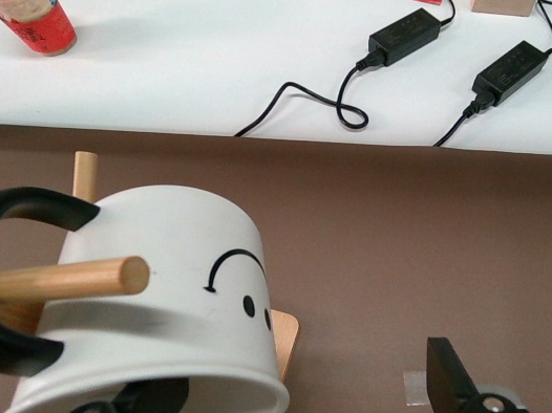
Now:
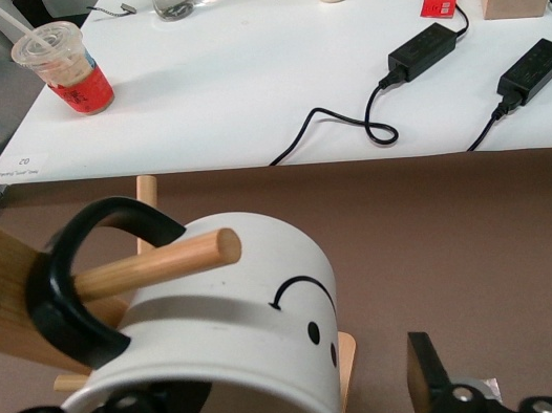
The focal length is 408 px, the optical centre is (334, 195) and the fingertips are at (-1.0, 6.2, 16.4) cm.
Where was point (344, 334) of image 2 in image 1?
[288, 316]
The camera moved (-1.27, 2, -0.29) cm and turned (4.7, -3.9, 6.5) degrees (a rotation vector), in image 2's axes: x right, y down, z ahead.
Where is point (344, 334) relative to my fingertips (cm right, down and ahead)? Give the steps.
In image 1: (288, 316)
Lens distortion: small
With the camera's turn undone = (288, 316) rotated by (-4.7, 3.9, -6.5) degrees = (331, 356)
Parallax in y = 356 - 334 = 22 px
Pixels from centre = 356 - 195 = 161 px
Depth = (focal length * move down - pixels from centre * move ahead) / parallax = (408 * 2 - 161 * (-0.29)) / 22 = (816 - (-46.69)) / 22 = 862.69 / 22 = 39.2 cm
Right of the camera: about 0.9 cm
Down from the camera: about 13.5 cm
Offset = (right, down, depth) - fingertips = (0.9, 13.5, 39.2) - (-1.0, 6.2, 16.4) = (1.9, 7.3, 22.8) cm
Between the fingers? no
